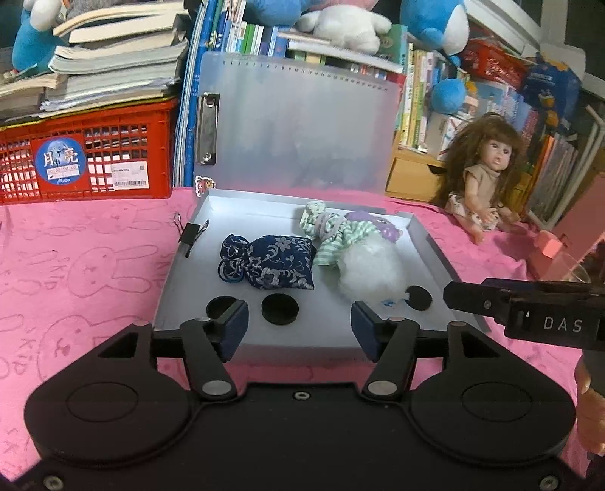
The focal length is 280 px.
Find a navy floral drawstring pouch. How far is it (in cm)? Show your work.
Position in the image: (272, 261)
Edge pixels: (221, 260), (311, 264)
Size in pixels = sqrt((311 - 221)^2 + (264 - 260)^2) = 90 px
Actual size: about 8.6 cm
Distance from the camera = focal length * actual size / size in pixels = 280 * 8.6 / 90 = 26.8 cm
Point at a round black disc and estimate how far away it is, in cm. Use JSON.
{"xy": [421, 299], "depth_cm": 29.2}
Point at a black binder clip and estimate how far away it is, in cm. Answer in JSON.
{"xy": [190, 232], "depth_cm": 27.6}
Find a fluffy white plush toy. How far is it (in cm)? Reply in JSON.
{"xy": [351, 28], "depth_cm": 38.8}
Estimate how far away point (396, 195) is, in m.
0.542
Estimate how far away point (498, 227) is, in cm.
52.5
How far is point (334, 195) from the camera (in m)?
0.464
